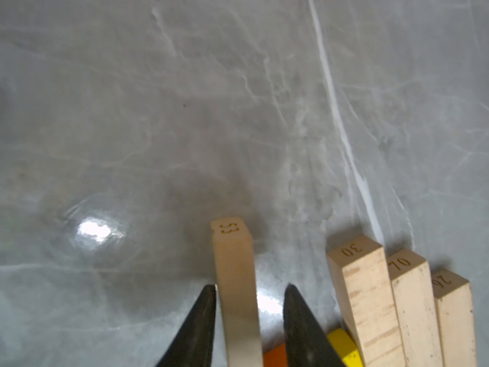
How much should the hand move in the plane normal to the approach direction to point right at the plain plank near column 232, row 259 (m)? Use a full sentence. Aligning the claw with the plain plank in the tool frame takes 0.006 metres left and 0.022 metres up.
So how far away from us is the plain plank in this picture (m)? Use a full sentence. The depth of the plain plank is 0.085 metres.
